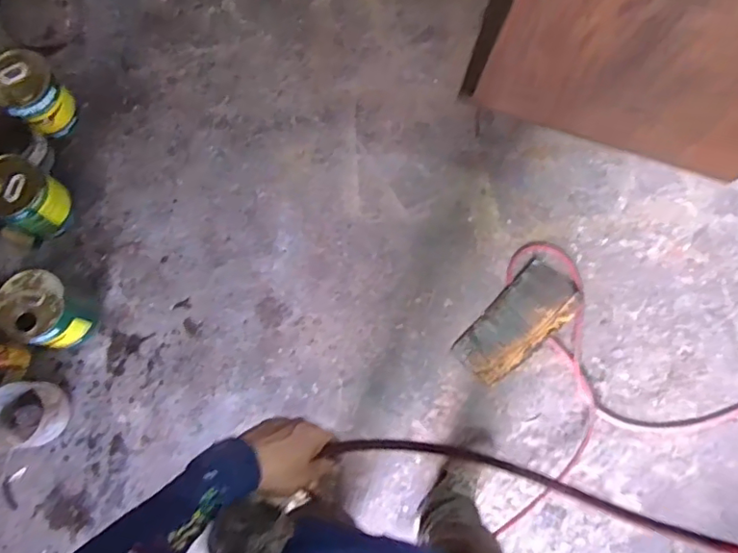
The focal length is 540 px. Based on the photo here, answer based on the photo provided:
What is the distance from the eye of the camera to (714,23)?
0.557 m

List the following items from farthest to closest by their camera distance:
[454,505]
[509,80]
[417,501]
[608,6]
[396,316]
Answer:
[396,316]
[417,501]
[454,505]
[509,80]
[608,6]

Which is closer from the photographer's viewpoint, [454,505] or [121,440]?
[454,505]

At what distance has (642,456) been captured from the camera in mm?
1480

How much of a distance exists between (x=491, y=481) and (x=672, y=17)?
3.905 feet

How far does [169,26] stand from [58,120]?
464 mm

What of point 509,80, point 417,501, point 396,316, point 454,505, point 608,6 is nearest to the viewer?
point 608,6

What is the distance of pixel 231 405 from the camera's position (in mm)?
1479

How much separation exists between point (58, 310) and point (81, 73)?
0.803m

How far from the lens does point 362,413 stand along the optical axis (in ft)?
4.828

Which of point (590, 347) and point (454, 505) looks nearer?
point (454, 505)

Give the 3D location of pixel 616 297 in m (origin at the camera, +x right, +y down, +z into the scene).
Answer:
(0.700, 0.059, 1.577)

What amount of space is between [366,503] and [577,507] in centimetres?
54.5

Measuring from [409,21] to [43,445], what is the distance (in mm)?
1650

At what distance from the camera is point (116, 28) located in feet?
5.541

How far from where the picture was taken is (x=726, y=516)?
1.434m

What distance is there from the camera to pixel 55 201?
1.445 metres

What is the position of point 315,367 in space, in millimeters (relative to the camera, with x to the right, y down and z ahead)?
(-149, 248, 1478)

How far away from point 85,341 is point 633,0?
1476 millimetres

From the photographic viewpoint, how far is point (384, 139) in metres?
1.638

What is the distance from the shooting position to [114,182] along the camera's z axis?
1582mm

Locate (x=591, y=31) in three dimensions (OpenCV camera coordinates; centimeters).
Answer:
(25.0, -27.8, 61.5)

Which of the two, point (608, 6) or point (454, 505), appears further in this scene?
point (454, 505)
